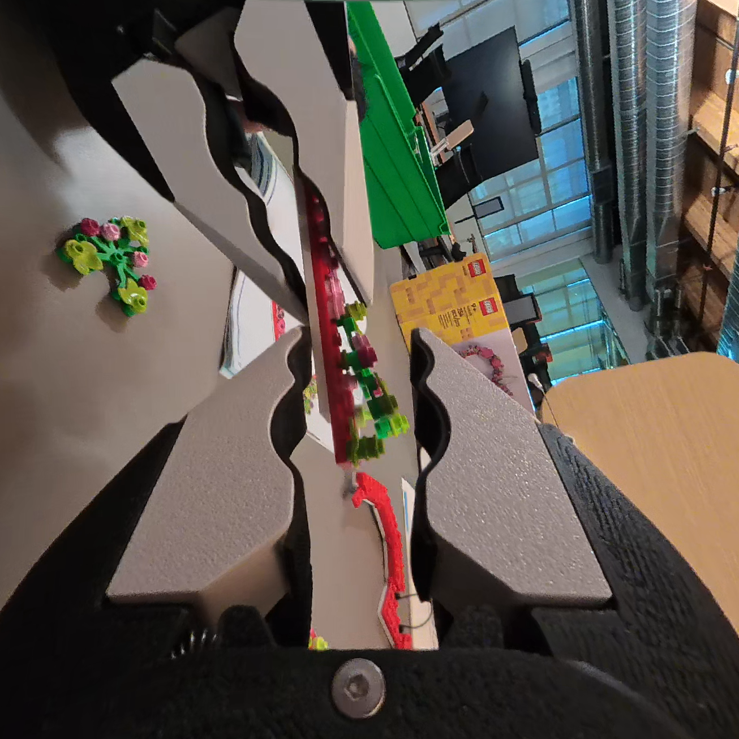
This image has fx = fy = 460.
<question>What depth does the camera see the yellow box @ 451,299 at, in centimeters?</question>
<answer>62.6 centimeters.</answer>
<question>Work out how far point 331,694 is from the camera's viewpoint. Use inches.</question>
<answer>I'd estimate 2.0 inches.</answer>
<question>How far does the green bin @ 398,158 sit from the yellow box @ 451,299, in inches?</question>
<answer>My estimate is 7.7 inches.</answer>
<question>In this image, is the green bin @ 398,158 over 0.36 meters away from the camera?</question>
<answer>Yep.</answer>
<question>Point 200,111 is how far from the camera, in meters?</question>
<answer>About 0.145 meters from the camera.</answer>
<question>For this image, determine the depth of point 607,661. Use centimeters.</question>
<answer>It's roughly 5.6 centimeters from the lens.</answer>
